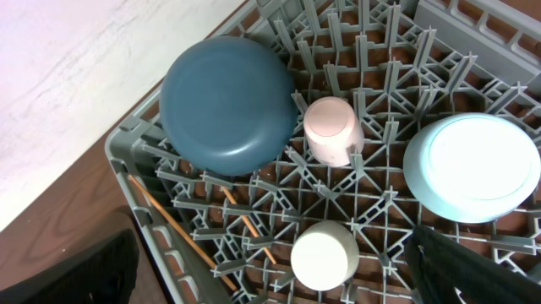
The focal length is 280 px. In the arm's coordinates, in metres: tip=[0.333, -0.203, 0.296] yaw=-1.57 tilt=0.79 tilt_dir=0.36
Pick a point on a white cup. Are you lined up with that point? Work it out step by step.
White cup: pixel (325, 249)
Where the gripper would land if lowered straight down: (334, 240)
Offset right in the image ≈ -0.010 m
Offset up in the image ≈ -0.008 m
Image right, in the arm's axes = (cos(yaw), sin(yaw)) = (cos(-1.57), sin(-1.57)) = (0.001, -1.000)
Image up, in the arm's axes = (-sin(yaw), cos(yaw)) = (1.000, 0.001)
Move = offset right · image right + offset up · image up = -0.010 · (0.001, -1.000) + (-0.008) · (1.000, 0.001) = (-0.008, 0.010) m
New position = tip + move = (0.333, -0.203) + (-0.008, 0.010) = (0.325, -0.193) m
Distance to move = √((-0.008)² + 0.010²) = 0.013 m
Lined up (within 0.02 m)? 0.013 < 0.02, so yes
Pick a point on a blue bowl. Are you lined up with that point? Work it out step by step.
Blue bowl: pixel (228, 109)
Where the gripper would land if lowered straight down: (334, 240)
Offset right in the image ≈ -0.123 m
Offset up in the image ≈ 0.159 m
Image right, in the arm's axes = (cos(yaw), sin(yaw)) = (cos(-1.57), sin(-1.57)) = (0.001, -1.000)
Image up, in the arm's axes = (-sin(yaw), cos(yaw)) = (1.000, 0.001)
Move = offset right · image right + offset up · image up = -0.123 · (0.001, -1.000) + 0.159 · (1.000, 0.001) = (0.159, 0.123) m
New position = tip + move = (0.333, -0.203) + (0.159, 0.123) = (0.492, -0.080) m
Distance to move = √(0.159² + 0.123²) = 0.201 m
Lined up (within 0.02 m)? 0.201 ≥ 0.02, so no
